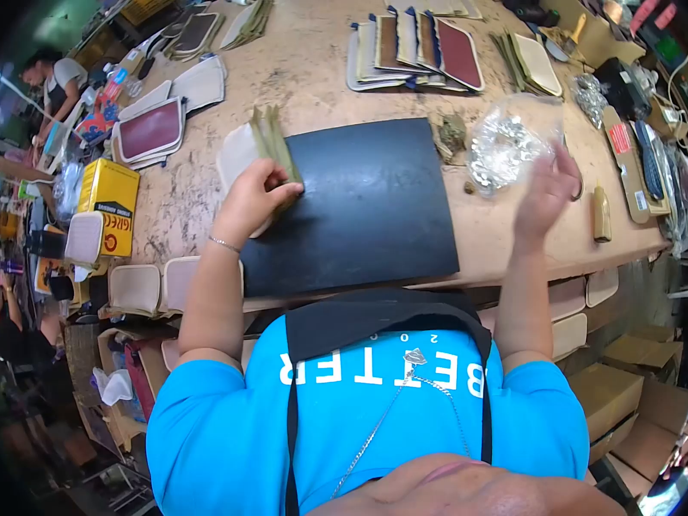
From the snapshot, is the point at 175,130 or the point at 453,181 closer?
the point at 453,181

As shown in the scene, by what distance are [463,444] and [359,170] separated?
423 millimetres

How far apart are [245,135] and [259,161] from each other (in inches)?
5.89

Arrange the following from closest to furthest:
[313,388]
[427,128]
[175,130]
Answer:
[313,388]
[427,128]
[175,130]

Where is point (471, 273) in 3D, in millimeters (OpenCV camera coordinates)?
(224, 28, 428)

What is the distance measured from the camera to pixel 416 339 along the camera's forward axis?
262 millimetres

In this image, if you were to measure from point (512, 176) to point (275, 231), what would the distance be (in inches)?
16.84

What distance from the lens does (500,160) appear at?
0.430 meters

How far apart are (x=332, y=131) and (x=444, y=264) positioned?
314mm

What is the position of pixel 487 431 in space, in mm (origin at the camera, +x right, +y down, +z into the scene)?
(119, 148, 164)

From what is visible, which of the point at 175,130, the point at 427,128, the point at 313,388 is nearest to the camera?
the point at 313,388

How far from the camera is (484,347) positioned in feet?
0.816

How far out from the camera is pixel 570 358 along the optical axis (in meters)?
1.001

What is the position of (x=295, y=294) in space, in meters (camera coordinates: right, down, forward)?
(-0.084, 0.063, 0.453)

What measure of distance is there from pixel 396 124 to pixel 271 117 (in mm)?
249

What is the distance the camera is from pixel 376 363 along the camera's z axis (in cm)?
24.3

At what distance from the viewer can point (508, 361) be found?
0.304 metres

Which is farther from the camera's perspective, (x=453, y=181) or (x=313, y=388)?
(x=453, y=181)

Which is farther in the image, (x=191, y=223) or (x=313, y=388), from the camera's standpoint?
(x=191, y=223)

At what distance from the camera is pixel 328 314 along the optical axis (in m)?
0.298

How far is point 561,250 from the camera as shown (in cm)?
41.6

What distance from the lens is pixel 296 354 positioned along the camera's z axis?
0.835 ft

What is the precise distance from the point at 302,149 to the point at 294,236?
6.36 inches
